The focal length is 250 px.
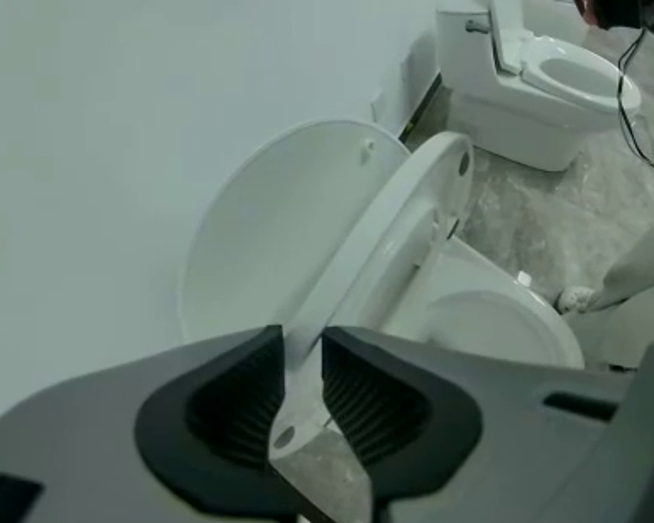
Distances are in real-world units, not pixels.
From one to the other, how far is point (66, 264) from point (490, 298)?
0.74 metres

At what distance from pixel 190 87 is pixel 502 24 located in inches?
35.13

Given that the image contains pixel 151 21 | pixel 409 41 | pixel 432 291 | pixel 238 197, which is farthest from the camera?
pixel 409 41

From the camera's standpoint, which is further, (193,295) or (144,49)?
(144,49)

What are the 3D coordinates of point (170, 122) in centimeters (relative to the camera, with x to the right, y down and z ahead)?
(-25.4, -21.7, 32.5)

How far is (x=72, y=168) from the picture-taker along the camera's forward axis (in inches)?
9.64

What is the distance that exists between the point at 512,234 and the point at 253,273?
0.99 metres

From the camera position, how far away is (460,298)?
464 mm

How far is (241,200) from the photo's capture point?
0.596 ft

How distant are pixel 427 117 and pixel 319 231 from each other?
1227mm

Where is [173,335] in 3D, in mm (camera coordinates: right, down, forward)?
(-383, 205, 592)

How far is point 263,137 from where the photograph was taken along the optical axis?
1.606 feet

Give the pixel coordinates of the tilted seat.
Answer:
(376, 249)

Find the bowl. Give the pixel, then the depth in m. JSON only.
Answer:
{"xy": [495, 330], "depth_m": 0.524}

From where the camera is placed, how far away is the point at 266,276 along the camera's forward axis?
230 mm

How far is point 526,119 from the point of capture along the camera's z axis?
73.2 cm

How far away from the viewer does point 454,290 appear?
1.523 feet

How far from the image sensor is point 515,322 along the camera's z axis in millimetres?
459

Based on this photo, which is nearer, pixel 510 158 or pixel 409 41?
pixel 409 41
